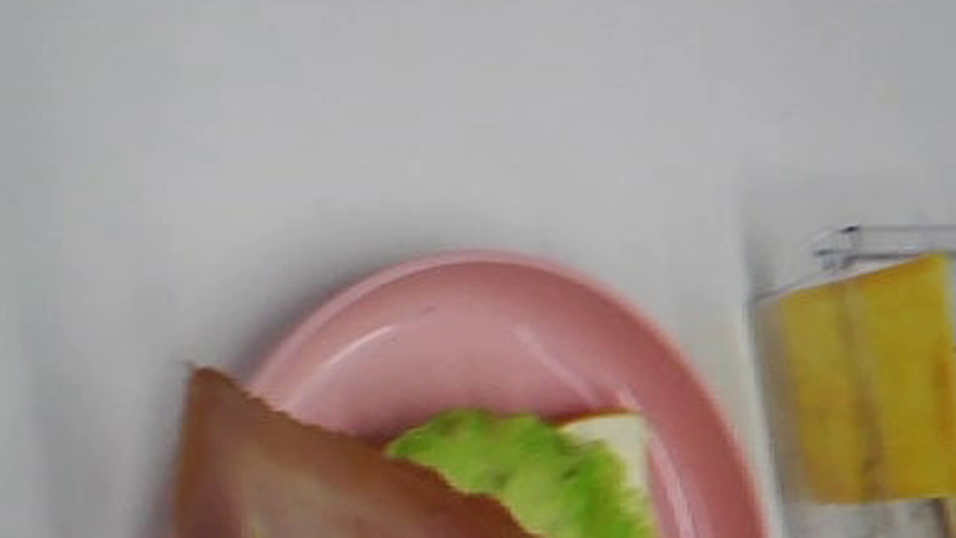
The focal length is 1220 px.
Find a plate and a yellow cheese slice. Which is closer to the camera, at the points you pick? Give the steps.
Plate: at (506, 332), depth ≈ 38.0 cm
Yellow cheese slice: at (870, 339), depth ≈ 43.1 cm
Depths: 38.0 < 43.1
Closer to the camera: plate
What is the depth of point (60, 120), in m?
0.309
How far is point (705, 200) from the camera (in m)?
0.470
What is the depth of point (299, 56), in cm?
35.8
